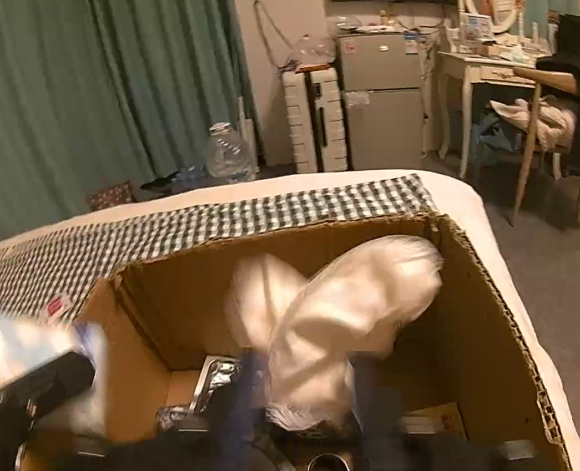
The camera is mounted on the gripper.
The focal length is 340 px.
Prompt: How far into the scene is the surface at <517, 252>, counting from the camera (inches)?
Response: 47.6 inches

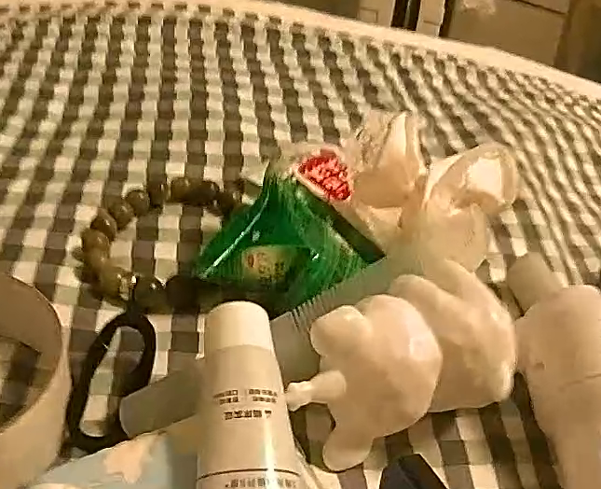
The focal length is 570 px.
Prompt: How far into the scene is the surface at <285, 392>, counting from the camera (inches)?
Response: 6.2 inches

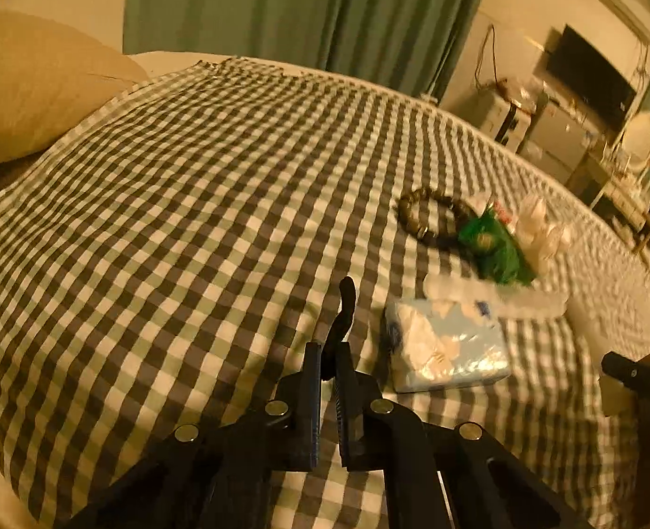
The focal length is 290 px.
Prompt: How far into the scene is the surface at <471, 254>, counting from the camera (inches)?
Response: 8.7 inches

